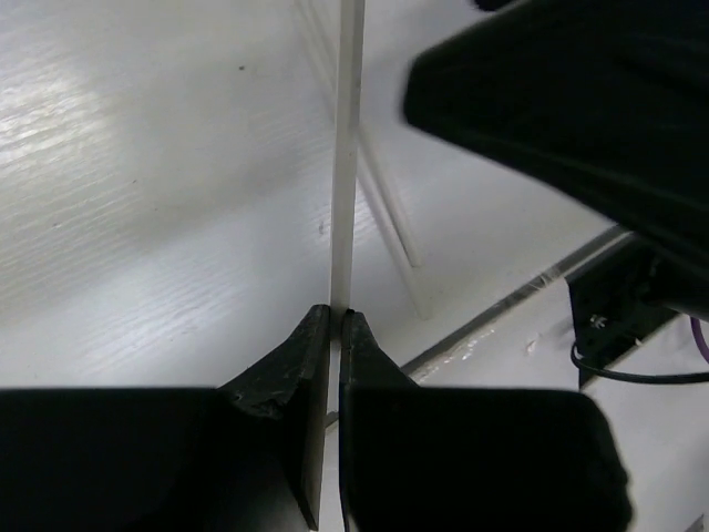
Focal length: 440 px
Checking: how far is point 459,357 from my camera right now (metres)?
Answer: 0.293
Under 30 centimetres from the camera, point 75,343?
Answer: yep
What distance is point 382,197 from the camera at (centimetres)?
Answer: 23.7
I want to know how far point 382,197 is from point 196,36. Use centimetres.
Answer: 11.5
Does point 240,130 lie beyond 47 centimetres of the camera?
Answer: nope
